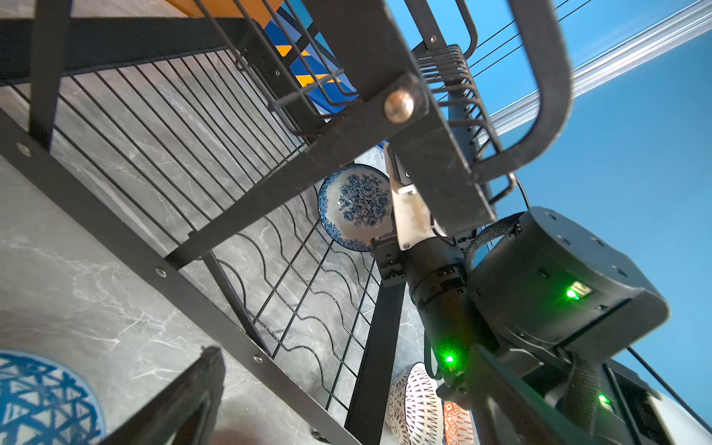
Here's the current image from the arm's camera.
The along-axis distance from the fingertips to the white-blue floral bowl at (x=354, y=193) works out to 281 mm.
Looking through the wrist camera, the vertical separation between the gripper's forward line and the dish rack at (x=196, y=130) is 45 mm up.
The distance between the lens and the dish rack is 277 mm.
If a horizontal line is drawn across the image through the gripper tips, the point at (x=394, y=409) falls below it.
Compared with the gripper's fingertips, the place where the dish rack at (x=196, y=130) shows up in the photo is higher.
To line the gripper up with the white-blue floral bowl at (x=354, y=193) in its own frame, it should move 15 mm to the right and 46 mm down.
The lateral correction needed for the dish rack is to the left.
